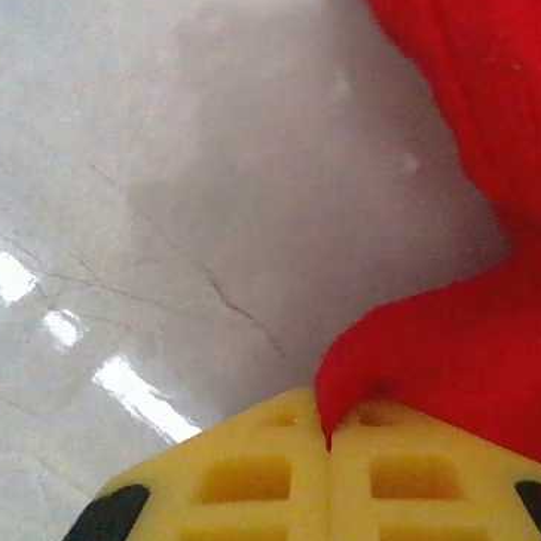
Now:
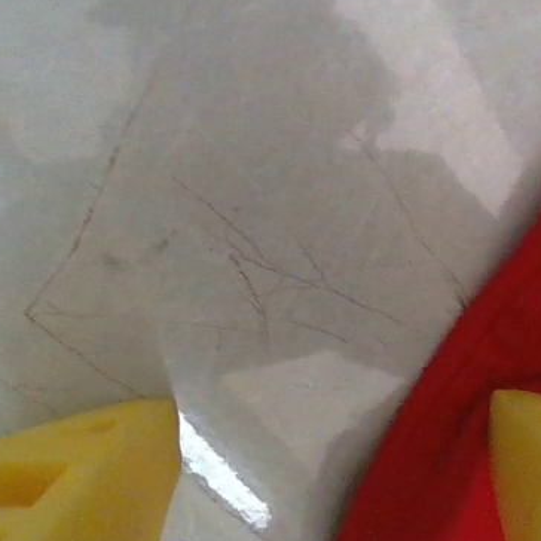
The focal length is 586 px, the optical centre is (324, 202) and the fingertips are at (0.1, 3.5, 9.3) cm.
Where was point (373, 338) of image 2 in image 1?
[150, 322]
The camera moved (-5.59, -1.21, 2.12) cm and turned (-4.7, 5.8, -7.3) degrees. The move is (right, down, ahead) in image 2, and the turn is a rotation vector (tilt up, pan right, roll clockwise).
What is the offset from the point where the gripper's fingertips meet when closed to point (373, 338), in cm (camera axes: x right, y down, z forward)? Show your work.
Match in image 1: (150, 322)
Lens distortion: small
With the camera's turn undone = (150, 322) rotated by (4.7, -5.8, 7.3) degrees = (75, 249)
Disparity in x = 75 - 373 = -298 px
Pixels from centre = 75 - 324 = -249 px
Depth = (focal length · move right - pixels from centre · move ahead) / disparity = (586 · (-5.59) - (-249) · 2.12) / (-298) = (-3275.74 - (-527.88)) / (-298) = -2747.86 / (-298) = 9.2 cm
Right of the camera = (x - centre x) · depth / focal length = (373 - 324) · 9.2 / 586 = 0.8 cm
Down from the camera = (y - centre y) · depth / focal length = (338 - 202) · 9.2 / 586 = 2.1 cm
From the fingertips = (right, down, depth) - fingertips = (0.8, 2.1, 9.2) - (0.1, 3.5, 9.3) = (0.7, -1.4, -0.1) cm
Is that point where the fingertips would close? maybe
